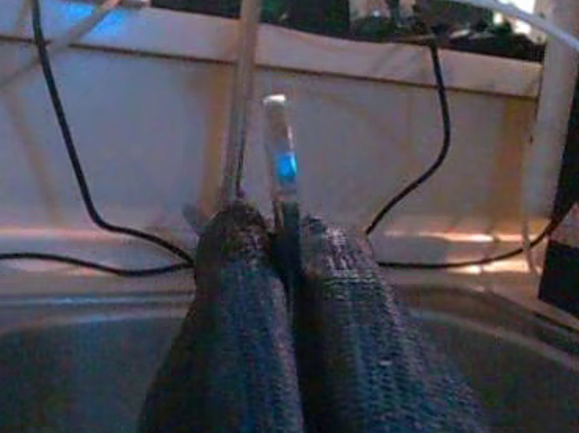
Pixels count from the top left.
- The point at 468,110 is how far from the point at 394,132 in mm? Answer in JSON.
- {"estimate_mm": 93}
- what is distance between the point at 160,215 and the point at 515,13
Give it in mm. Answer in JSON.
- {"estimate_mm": 338}
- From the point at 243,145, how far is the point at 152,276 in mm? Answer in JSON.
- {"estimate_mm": 144}
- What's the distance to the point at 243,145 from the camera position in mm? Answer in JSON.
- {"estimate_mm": 546}
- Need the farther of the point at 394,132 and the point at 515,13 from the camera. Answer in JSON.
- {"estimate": "point at 394,132"}
